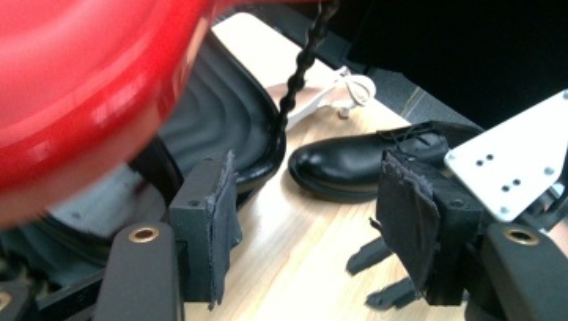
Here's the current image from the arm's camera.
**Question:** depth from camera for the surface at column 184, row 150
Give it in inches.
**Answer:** Around 12.9 in.

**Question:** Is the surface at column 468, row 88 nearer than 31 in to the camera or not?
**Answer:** No.

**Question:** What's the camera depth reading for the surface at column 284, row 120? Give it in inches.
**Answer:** Around 14.0 in.

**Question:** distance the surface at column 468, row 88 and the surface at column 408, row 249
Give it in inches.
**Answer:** Around 56.6 in.

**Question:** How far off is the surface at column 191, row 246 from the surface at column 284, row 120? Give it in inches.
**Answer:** Around 11.3 in.

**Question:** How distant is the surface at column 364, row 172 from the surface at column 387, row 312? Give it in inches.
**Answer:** Around 6.7 in.

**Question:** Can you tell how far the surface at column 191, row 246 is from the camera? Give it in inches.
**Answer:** Around 3.0 in.

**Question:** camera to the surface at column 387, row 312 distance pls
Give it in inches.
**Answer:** Around 15.8 in.

